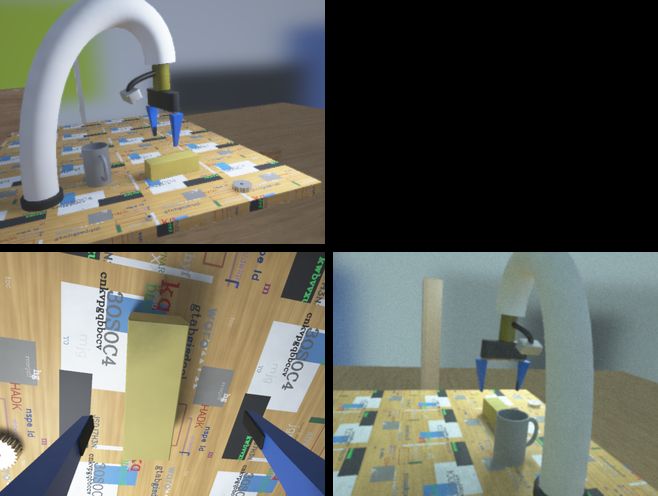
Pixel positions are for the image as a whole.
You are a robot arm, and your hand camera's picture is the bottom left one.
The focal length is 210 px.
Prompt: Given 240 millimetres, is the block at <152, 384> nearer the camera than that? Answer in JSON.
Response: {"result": true}

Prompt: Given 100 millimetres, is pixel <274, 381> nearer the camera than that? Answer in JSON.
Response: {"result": false}

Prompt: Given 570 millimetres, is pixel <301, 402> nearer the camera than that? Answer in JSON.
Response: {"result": true}

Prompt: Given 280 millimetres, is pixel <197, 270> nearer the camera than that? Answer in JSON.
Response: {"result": true}

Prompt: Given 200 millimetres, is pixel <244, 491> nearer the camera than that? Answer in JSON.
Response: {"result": false}

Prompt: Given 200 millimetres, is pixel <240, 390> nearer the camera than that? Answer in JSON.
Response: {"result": false}

